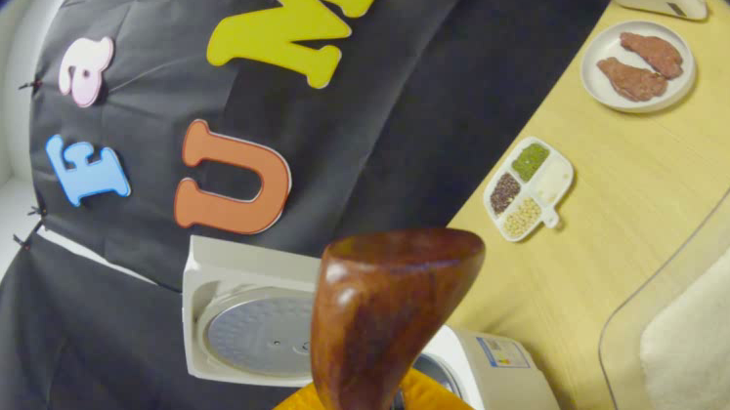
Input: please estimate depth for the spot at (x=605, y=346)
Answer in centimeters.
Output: The depth is 22.4 centimeters.
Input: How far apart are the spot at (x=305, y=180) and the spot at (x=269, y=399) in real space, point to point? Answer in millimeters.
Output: Roughly 695 millimeters in a straight line.
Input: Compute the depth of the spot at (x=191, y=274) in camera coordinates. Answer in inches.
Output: Roughly 8.0 inches from the viewpoint.
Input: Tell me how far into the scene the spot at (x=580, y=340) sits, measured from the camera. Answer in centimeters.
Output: About 25.9 centimeters from the camera.
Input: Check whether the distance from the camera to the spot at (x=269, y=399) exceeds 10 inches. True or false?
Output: true
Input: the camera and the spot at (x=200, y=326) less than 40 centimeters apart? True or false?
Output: true
